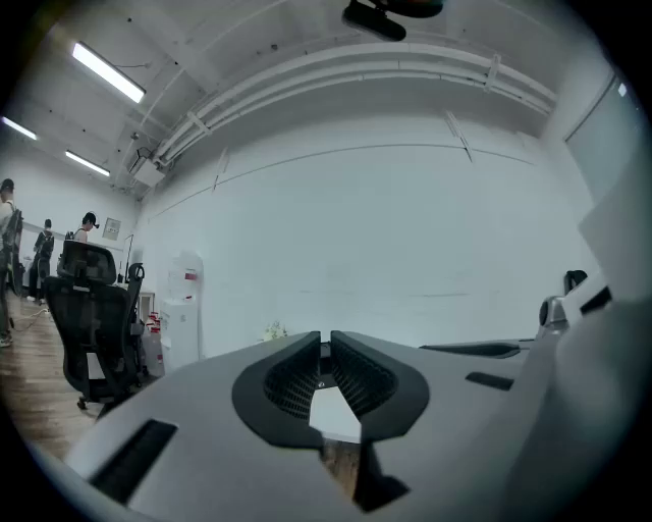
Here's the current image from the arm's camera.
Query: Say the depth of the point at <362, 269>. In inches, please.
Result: Looks like 33.0 inches.
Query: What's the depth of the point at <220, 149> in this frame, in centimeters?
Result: About 147.3 centimeters from the camera.
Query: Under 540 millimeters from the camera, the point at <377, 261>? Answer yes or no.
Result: no
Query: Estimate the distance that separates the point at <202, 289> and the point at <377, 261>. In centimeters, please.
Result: I'd say 148.1 centimeters.
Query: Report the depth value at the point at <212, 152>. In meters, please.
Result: That's 1.523 meters.
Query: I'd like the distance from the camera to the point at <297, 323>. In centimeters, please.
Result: Close to 88.7 centimeters.
